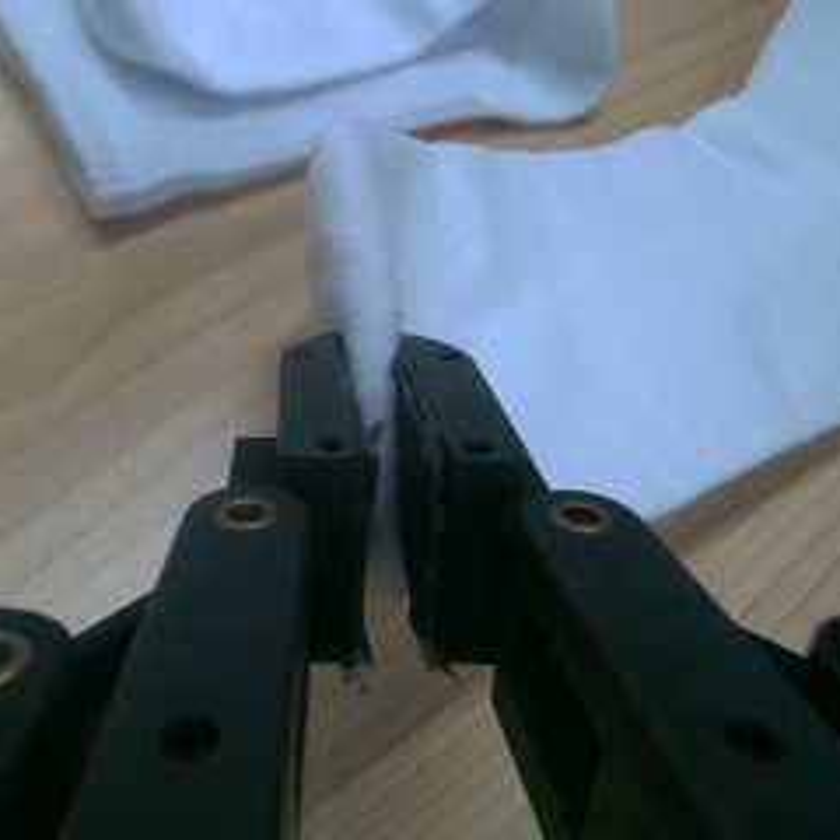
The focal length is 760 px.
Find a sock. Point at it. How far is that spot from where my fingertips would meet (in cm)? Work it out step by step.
Where the fingertips would meet: pixel (386, 434), depth ≈ 11.2 cm
Sock: pixel (190, 117), depth ≈ 16.8 cm
Forward = object depth - fingertip depth = 16.8 - 11.2 = 5.6 cm
Right of the fingertips ≈ -3.8 cm
Down from the fingertips ≈ -6.9 cm
Distance = √(forward² + right² + down²) = √(5.6² + (-3.8)² + (-6.9)²) = 9.7 cm
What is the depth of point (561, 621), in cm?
6.5
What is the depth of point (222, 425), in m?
0.14
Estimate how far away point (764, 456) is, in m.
0.15
